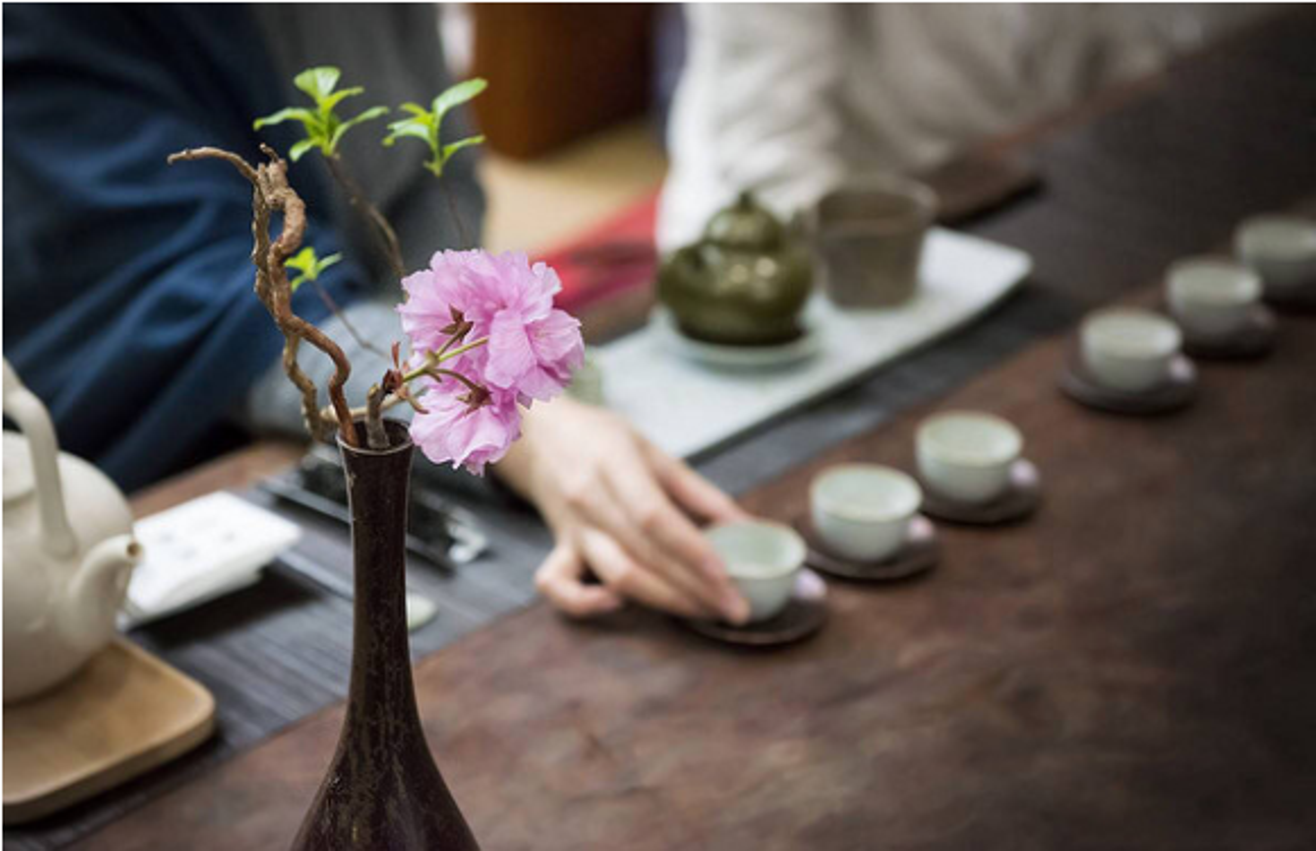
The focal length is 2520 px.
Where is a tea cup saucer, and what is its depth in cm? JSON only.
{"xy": [775, 625], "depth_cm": 144.6}
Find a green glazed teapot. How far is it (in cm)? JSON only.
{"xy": [739, 279], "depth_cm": 171.1}
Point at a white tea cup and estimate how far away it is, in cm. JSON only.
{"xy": [864, 510], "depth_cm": 152.8}
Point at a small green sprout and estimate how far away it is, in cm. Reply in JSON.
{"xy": [320, 114], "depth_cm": 113.8}
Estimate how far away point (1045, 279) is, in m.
1.89
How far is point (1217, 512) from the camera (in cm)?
156.5
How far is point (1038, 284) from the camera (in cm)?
188.5
